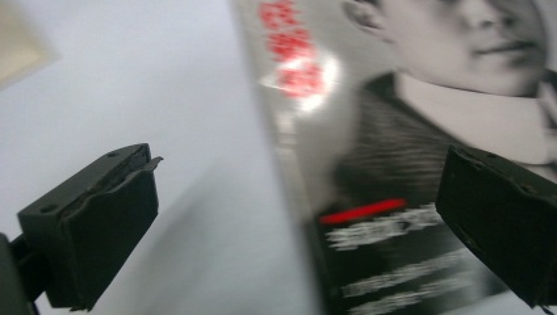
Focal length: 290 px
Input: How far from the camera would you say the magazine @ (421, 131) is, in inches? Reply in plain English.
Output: The magazine @ (421, 131) sits 4.9 inches from the camera.
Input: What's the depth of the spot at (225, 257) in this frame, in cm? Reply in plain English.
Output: Measured from the camera, the spot at (225, 257) is 10.7 centimetres away.
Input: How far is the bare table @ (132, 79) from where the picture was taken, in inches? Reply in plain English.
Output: Seen from the camera, the bare table @ (132, 79) lies at a depth of 5.2 inches.
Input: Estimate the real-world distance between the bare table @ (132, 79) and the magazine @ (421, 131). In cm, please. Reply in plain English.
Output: The magazine @ (421, 131) lies at a distance from the bare table @ (132, 79) of about 13.4 centimetres.
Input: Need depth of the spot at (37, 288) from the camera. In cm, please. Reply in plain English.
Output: The camera is separated from the spot at (37, 288) by 5.3 centimetres.
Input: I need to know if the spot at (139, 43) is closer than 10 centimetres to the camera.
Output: No.
